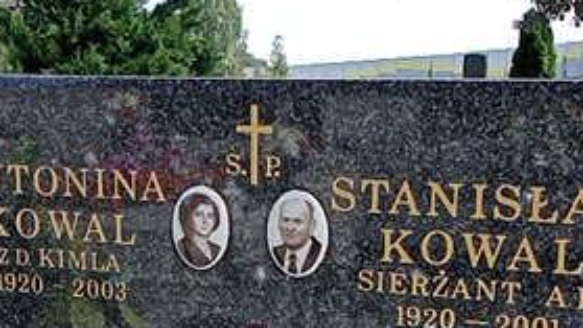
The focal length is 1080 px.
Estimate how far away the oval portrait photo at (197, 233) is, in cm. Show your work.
Endpoints: (201, 185), (201, 270)
Real size ≈ 12.6 cm
Size in pixels = 270 - 185 = 85 px
Depth = focal length × real size / size in pixels = 1080 × 12.6 / 85 = 160.1 cm
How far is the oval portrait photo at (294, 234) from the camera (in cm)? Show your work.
Endpoints: (297, 190), (297, 278)
Real size ≈ 12.6 cm
Size in pixels = 278 - 190 = 88 px
Depth = focal length × real size / size in pixels = 1080 × 12.6 / 88 = 154.6 cm
